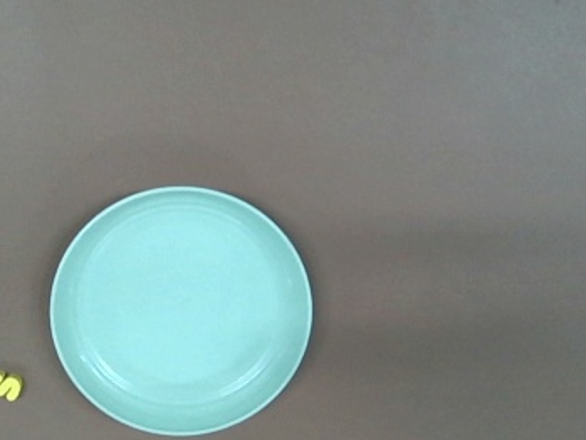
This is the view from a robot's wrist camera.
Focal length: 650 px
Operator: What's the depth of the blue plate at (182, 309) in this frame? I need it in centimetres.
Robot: 51.3
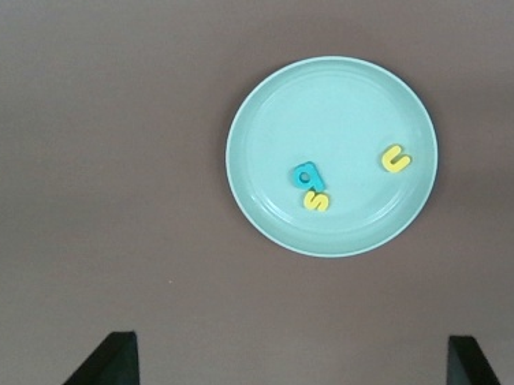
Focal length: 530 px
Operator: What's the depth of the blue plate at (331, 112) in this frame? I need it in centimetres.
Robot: 50.3
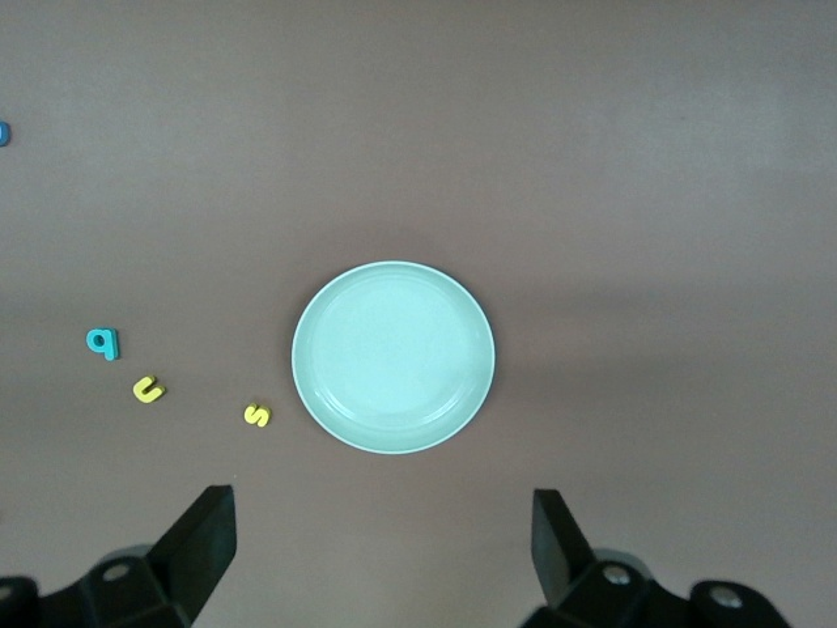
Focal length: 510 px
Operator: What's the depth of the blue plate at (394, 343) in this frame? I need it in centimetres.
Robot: 51.3
